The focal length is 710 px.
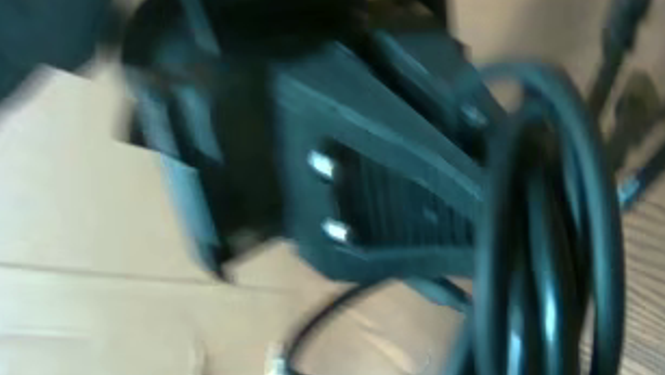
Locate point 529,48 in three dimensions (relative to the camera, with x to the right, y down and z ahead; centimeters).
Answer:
(10.2, -7.1, 35.9)

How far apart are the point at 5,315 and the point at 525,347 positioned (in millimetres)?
895

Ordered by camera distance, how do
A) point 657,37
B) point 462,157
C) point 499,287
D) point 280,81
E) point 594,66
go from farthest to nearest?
1. point 594,66
2. point 657,37
3. point 280,81
4. point 462,157
5. point 499,287

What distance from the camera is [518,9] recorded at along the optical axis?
1.229ft

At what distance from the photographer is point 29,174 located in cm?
84.8

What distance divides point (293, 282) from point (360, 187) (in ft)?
2.055

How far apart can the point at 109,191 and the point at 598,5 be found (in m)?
0.690

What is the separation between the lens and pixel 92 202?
0.871 m

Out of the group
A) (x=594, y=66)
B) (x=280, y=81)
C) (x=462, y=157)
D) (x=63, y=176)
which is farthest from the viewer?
(x=63, y=176)

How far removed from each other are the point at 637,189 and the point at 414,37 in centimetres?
13.8

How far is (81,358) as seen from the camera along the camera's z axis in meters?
0.915

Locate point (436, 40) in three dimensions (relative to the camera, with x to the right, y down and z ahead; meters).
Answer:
(0.026, -0.036, 0.175)

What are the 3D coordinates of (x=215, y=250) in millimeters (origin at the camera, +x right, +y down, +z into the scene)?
(-32, 18, 196)

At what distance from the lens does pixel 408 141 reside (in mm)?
151

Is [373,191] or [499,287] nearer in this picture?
[499,287]

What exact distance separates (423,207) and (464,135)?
1.9cm

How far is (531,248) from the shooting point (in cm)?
10.9

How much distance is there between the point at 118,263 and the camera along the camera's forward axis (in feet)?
2.939

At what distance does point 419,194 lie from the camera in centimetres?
16.0

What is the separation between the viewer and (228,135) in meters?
0.176

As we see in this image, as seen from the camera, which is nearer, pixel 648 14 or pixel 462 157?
pixel 462 157

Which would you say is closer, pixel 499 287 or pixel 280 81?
pixel 499 287

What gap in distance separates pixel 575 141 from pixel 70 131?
807 millimetres
